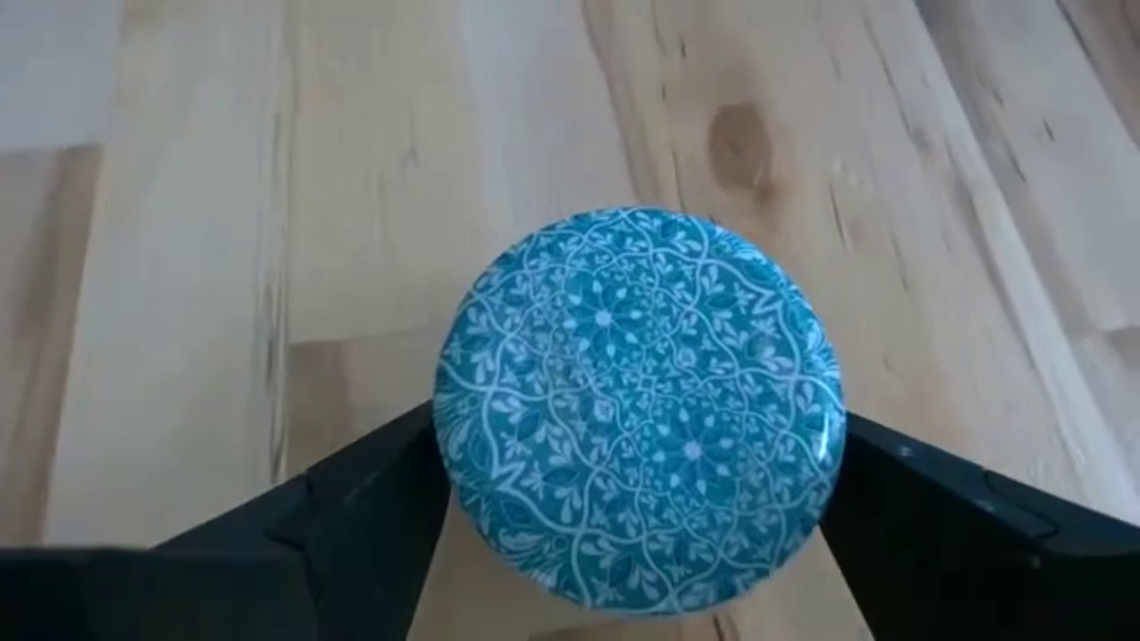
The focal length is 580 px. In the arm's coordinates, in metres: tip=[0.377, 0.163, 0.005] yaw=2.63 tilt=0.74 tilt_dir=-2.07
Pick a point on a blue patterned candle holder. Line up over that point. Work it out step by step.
Blue patterned candle holder: at (638, 394)
Going straight down, the gripper lands at: (637, 423)
Gap right in the image ≈ -0.003 m
Gap up in the image ≈ -0.004 m
Image right, in the arm's axes = (cos(yaw), sin(yaw)) = (cos(2.63), sin(2.63)) = (-0.872, 0.490)
Image up, in the arm's axes = (-sin(yaw), cos(yaw)) = (-0.490, -0.872)
Move = gap right × image right + gap up × image up = -0.003 × (-0.872, 0.490) + (-0.004) × (-0.490, -0.872) = (0.005, 0.002) m
New position = tip + move = (0.377, 0.163) + (0.005, 0.002) = (0.382, 0.165) m
Length of the move = √(0.005² + 0.002²) = 0.005 m
Lined up already (within 0.02 m)? 0.005 < 0.02, so yes
